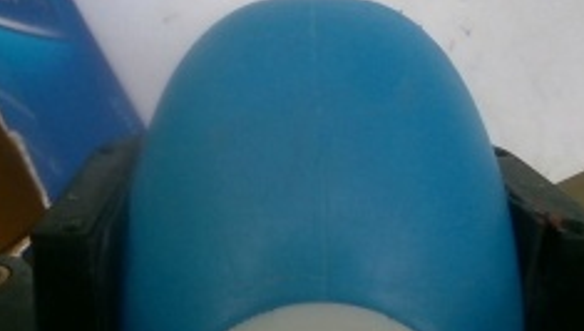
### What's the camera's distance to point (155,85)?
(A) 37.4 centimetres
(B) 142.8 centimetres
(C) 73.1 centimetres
(A) 37.4 centimetres

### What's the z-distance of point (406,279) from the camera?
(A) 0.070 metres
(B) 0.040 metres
(A) 0.070 metres

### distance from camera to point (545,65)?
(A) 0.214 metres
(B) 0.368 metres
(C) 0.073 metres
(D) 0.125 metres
(B) 0.368 metres

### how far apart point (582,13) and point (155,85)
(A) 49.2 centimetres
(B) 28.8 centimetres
(B) 28.8 centimetres

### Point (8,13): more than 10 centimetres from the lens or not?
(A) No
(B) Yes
(B) Yes

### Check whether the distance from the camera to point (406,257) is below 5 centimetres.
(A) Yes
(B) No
(B) No

